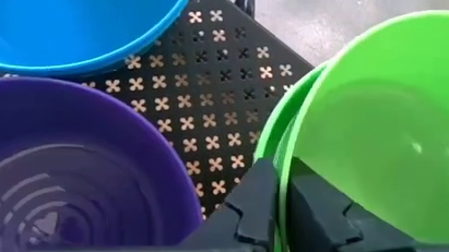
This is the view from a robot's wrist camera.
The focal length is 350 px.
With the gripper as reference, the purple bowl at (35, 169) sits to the left.
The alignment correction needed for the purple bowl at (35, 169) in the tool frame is 10.3 cm to the left and 2.2 cm down.
